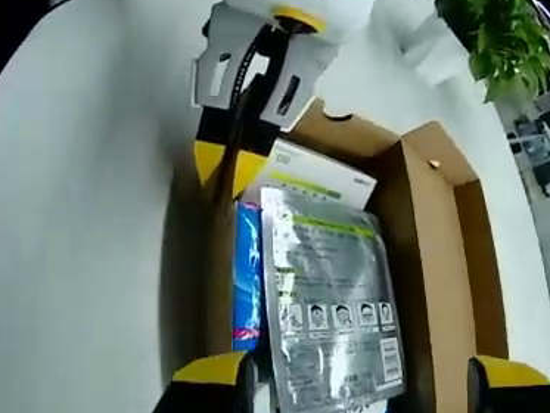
I'd like the distance from the camera to the spot at column 491, row 9.
Answer: 39.2cm
Quick one: depth of the box at column 446, row 245?
Answer: 28.9cm
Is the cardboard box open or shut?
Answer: The cardboard box is open.
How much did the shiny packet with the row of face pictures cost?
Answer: Can't tell from the photo.
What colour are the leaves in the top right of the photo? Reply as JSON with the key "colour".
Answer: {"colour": "green"}
